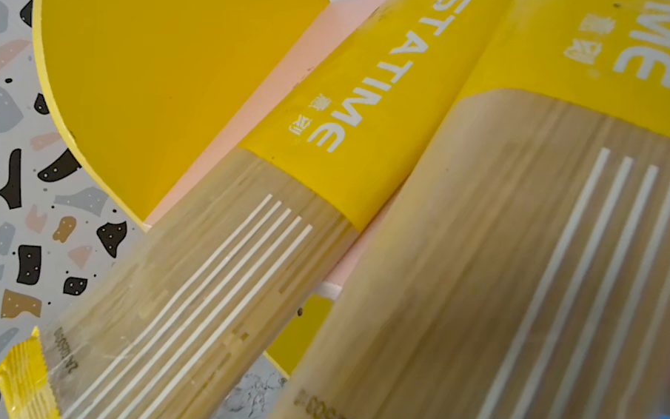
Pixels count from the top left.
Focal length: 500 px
point [366, 296] distance from lens ... 12.9cm.
point [43, 340] camera range ... 19.5cm.
3D distance between point [214, 369] and point [43, 340] ... 7.9cm.
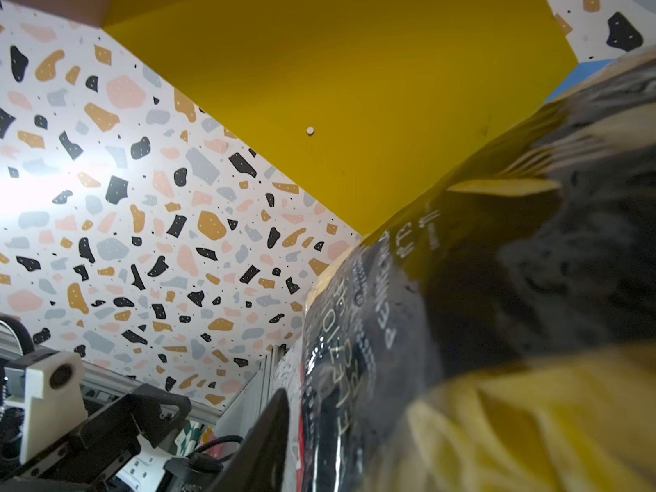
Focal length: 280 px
point [185, 36] distance from lens ... 17.4cm.
point [192, 458] camera range ... 45.6cm.
3D distance between point [531, 106] and point [433, 436] ... 24.1cm.
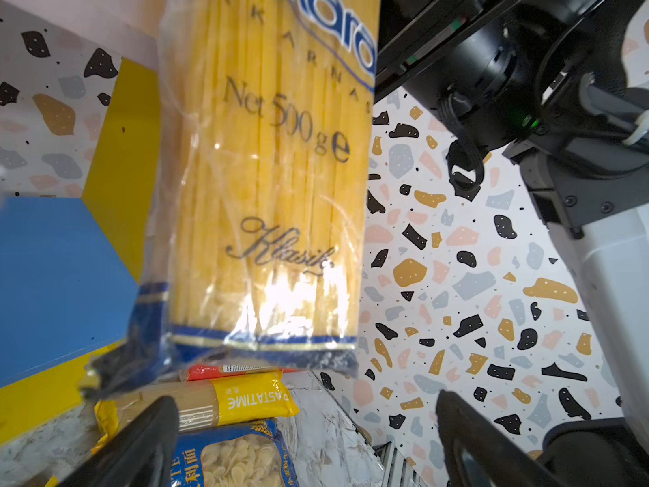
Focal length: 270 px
point [500, 415] distance from lens ... 53.5cm.
point [372, 464] camera range ... 55.0cm.
3D distance between point [500, 415] and point [564, 80] ... 58.0cm.
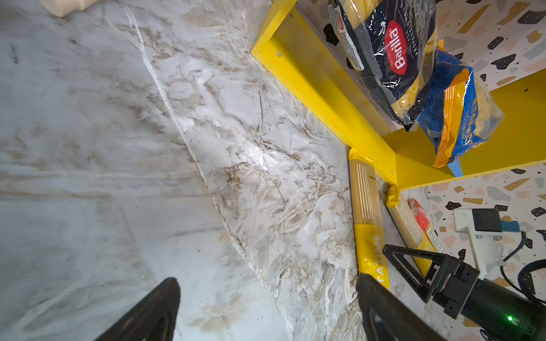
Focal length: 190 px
point [397, 12] distance from lens ... 20.7cm.
point [468, 219] camera range ... 27.9cm.
3D distance between point [222, 199] and point [468, 219] ... 35.1cm.
